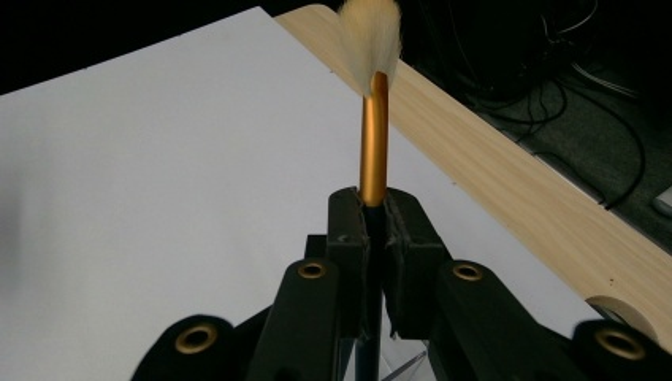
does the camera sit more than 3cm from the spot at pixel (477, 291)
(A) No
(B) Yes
(B) Yes

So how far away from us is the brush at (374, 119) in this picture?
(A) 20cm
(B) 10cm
(B) 10cm

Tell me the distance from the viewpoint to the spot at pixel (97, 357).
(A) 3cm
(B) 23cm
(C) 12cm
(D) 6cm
(B) 23cm

